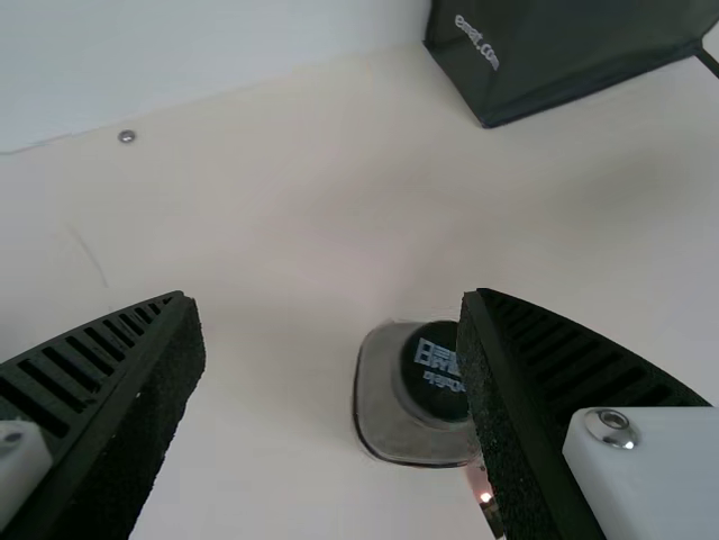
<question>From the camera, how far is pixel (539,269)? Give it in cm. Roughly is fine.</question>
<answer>37 cm</answer>
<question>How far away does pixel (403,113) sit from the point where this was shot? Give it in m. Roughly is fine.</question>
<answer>0.43 m</answer>
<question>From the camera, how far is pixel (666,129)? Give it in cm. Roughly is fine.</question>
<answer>44 cm</answer>
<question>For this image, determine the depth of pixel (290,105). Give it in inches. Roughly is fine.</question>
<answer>17 in</answer>
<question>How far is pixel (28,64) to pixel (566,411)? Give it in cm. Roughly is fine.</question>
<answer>42 cm</answer>
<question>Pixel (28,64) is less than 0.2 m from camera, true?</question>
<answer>nope</answer>
